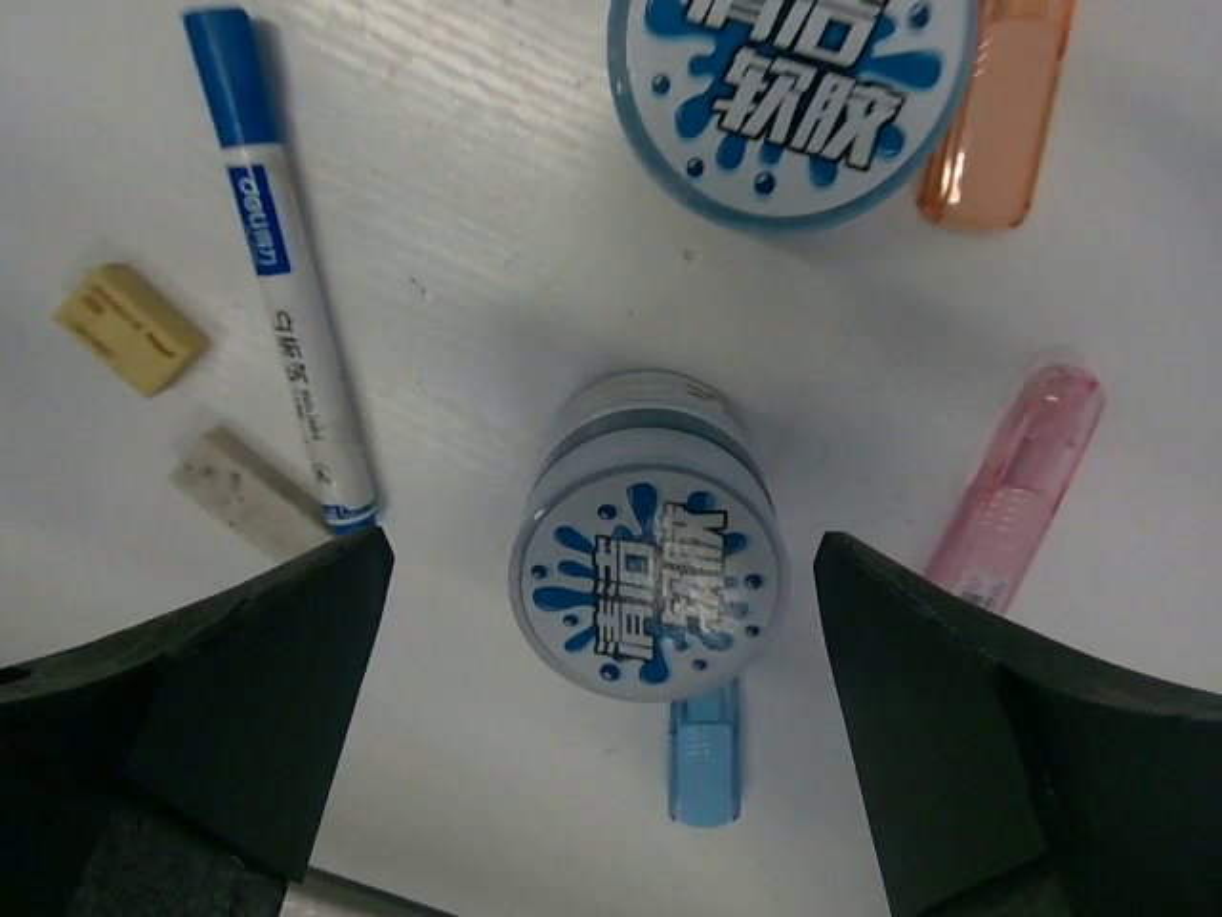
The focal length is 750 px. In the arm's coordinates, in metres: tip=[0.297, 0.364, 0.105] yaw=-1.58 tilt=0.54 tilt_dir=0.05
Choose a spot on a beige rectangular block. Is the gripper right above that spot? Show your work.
Beige rectangular block: pixel (117, 314)
Where the gripper would land: (604, 520)
Gap right in the picture ≈ -0.139 m
Gap up in the picture ≈ 0.037 m
Picture right, in the arm's axes = (cos(yaw), sin(yaw)) = (cos(-1.58), sin(-1.58)) = (-0.009, -1.000)
Picture up, in the arm's axes = (-sin(yaw), cos(yaw)) = (1.000, -0.009)
Move = gap right * picture right + gap up * picture up = -0.139 * (-0.009, -1.000) + 0.037 * (1.000, -0.009) = (0.038, 0.139) m
Target = tip + move = (0.297, 0.364) + (0.038, 0.139) = (0.335, 0.503) m
Distance to move = sqrt(0.038^2 + 0.139^2) = 0.144 m
Lined up (within 0.02 m)? 0.144 >= 0.02, so no
